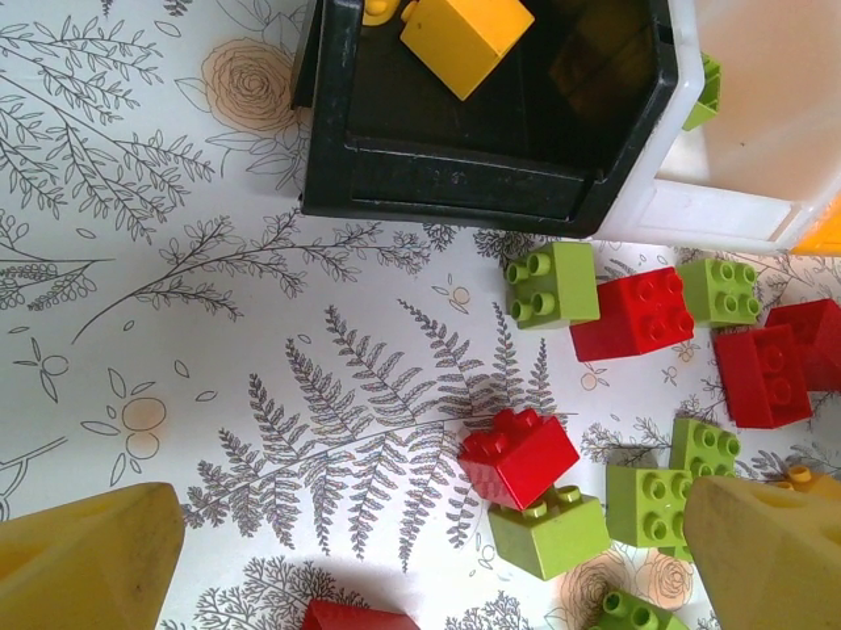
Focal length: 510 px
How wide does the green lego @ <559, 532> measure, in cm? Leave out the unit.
2.6
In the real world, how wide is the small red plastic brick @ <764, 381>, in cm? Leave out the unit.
3.8
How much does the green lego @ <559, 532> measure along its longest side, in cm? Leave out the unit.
4.3
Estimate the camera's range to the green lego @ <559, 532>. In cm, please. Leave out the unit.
18.1
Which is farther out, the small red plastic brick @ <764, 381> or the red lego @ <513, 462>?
small red plastic brick
